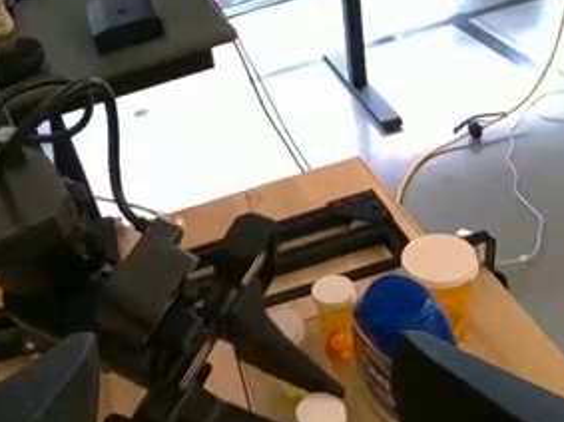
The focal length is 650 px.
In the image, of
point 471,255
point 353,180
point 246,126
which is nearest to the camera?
point 471,255

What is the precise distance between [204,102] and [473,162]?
128.1 cm

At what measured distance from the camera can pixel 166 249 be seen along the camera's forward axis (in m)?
0.346

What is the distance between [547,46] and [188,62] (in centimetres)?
229.6

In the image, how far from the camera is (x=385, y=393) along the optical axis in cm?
38.2

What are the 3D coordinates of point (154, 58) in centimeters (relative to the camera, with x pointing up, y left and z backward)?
(23.4, 19.8, -98.7)

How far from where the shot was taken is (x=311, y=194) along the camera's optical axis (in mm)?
861

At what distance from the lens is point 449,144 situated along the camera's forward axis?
2423mm

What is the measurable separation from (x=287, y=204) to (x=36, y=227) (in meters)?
0.551

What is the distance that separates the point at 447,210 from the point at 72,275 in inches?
74.53

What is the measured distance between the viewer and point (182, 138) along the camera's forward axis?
109.78 inches

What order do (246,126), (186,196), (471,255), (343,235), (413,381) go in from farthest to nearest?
1. (246,126)
2. (186,196)
3. (343,235)
4. (471,255)
5. (413,381)

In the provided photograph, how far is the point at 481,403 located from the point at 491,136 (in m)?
2.466

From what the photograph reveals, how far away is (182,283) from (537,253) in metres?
1.752

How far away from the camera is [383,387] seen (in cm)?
38.1

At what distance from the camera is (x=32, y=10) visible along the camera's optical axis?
124.4 centimetres

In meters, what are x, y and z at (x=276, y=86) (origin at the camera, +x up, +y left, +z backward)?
(0.570, 0.039, -3.025)

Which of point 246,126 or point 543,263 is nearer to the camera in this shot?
point 543,263

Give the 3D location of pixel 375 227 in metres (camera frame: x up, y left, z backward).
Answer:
(-0.021, -0.105, -0.767)

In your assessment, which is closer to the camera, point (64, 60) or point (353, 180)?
point (353, 180)

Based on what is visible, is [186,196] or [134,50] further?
[186,196]

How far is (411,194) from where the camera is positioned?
2228mm

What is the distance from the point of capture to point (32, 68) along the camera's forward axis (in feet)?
3.320
